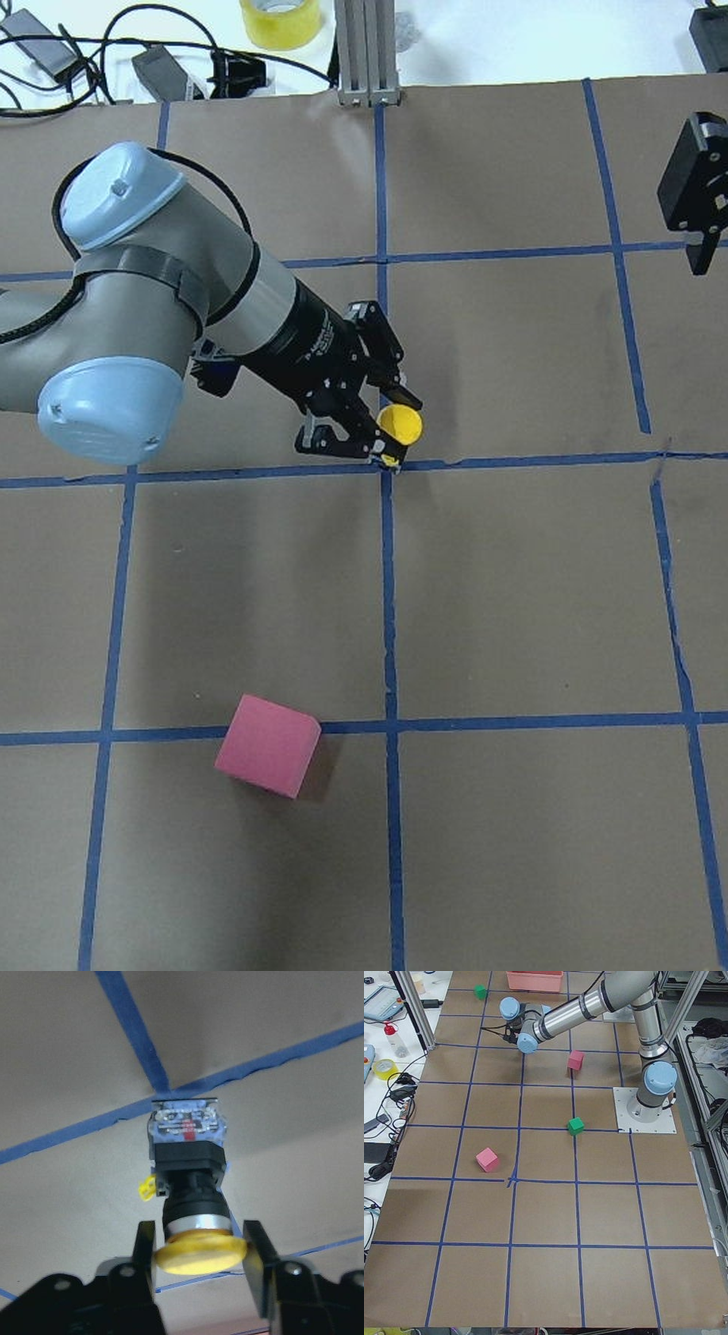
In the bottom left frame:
Okay, the cap seen at (x=199, y=1254) versus point (x=103, y=1308): which one's closer to the camera?
A: the cap seen at (x=199, y=1254)
B: point (x=103, y=1308)
B
Give me the range from the camera to point (x=308, y=1115).
A: 16.0in
B: 8.6in
C: 4.6in
B
In terms of distance to the camera, which is greater: point (x=95, y=1252) or point (x=342, y=988)?
A: point (x=342, y=988)
B: point (x=95, y=1252)
B
Of the two, point (x=173, y=1059) and point (x=45, y=1010), which is closest to the camera?
A: point (x=45, y=1010)
B: point (x=173, y=1059)
A
